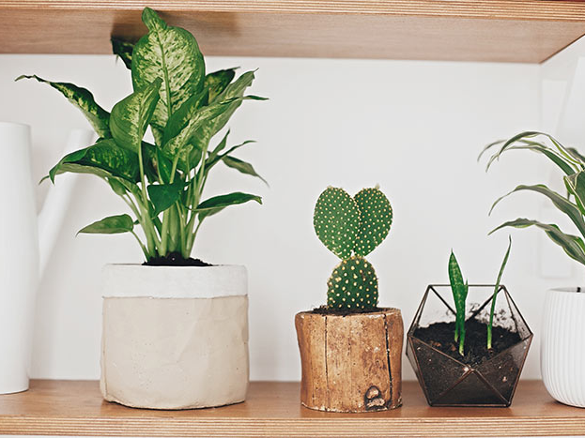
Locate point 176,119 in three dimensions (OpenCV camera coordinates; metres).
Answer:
(-0.14, -0.12, 0.88)

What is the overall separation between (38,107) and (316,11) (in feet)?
1.63

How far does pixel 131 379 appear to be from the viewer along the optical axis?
901mm

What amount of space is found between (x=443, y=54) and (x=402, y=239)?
0.95 ft

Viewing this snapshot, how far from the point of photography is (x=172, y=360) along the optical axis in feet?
2.92

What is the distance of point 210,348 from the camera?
0.91 metres

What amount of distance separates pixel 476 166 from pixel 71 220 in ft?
2.08

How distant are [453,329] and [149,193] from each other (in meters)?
0.43

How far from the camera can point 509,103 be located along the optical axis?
3.85 feet

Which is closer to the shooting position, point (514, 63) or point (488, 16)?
point (488, 16)

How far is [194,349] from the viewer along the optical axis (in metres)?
0.90

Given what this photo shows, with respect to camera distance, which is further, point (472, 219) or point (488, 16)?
point (472, 219)

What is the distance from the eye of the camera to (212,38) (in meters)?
1.04

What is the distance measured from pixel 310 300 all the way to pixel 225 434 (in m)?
0.34

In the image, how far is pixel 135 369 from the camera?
2.95ft

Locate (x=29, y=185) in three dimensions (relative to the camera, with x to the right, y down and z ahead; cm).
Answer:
(-36, -5, 101)

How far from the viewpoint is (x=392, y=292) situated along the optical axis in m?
1.15

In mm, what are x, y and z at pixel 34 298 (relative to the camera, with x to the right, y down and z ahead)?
(-350, 108, 1014)

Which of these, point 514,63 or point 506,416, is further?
point 514,63

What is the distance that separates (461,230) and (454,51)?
0.90 ft

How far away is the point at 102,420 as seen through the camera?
85cm
